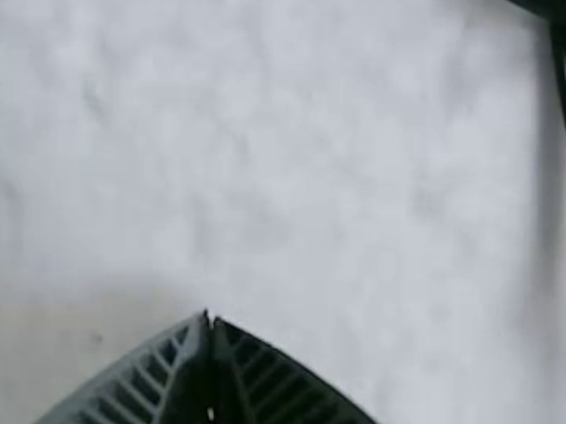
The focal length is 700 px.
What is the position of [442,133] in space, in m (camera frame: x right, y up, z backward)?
(0.032, 0.016, -0.143)

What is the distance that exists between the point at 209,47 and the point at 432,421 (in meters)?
0.089

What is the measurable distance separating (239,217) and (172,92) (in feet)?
0.103

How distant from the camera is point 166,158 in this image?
149mm

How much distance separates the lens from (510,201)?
140 millimetres

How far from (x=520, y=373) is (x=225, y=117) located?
7.7 cm

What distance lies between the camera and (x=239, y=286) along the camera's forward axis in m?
0.143

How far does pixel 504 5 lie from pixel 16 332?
0.122m

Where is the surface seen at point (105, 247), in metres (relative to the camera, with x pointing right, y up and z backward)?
(-0.038, -0.007, -0.148)

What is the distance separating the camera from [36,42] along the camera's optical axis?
6.17 inches

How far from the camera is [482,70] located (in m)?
0.144

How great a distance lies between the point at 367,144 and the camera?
0.475 feet

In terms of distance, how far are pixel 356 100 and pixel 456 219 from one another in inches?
1.24

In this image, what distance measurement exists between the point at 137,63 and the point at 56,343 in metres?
0.063

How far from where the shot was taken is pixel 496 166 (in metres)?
0.141

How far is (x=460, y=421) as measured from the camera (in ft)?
0.442

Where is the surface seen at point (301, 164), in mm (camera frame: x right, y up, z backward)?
(4, 10, -146)

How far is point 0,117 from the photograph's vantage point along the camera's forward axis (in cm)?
15.5
